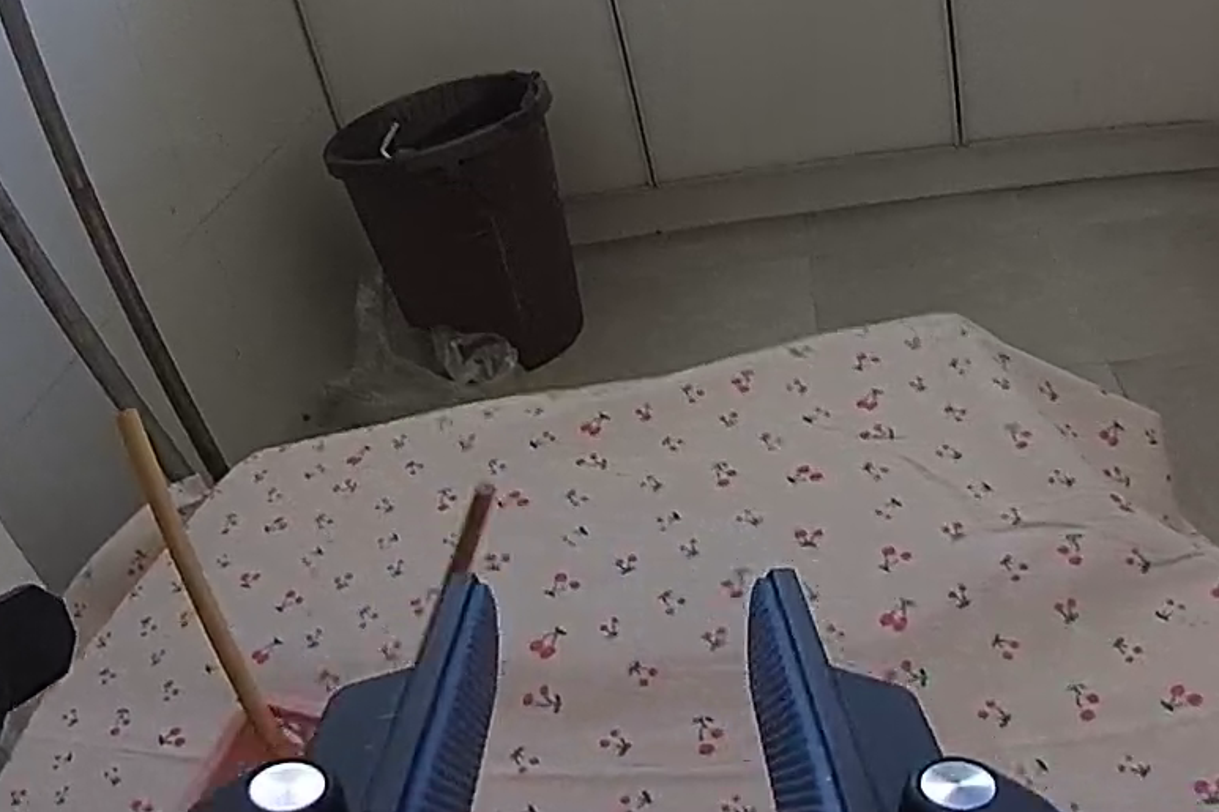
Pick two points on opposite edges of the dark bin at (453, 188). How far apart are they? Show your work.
Actual span ≈ 21.8 cm
Edge pixels: (369, 242), (564, 213)
Span in pixels = √((564 − 369)² + (242 − 213)²) = 197 px
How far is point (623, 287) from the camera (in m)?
1.24
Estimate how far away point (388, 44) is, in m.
1.17
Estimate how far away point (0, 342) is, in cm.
63.5
